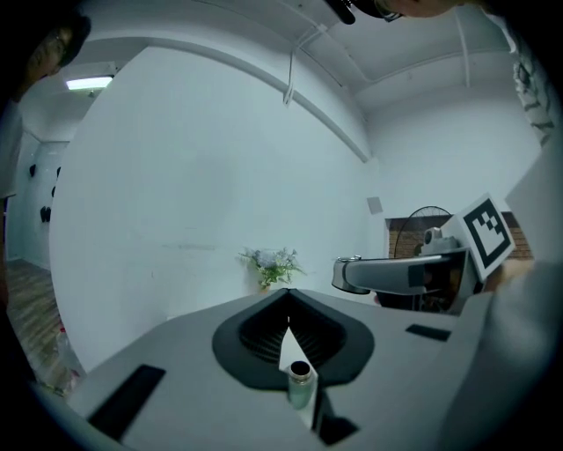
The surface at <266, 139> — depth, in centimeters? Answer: 63.6
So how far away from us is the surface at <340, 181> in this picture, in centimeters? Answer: 104.8
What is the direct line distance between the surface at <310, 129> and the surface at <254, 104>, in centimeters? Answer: 45.6
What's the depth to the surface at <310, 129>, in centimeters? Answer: 85.8
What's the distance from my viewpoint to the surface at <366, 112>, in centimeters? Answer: 152.0
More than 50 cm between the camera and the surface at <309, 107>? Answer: Yes
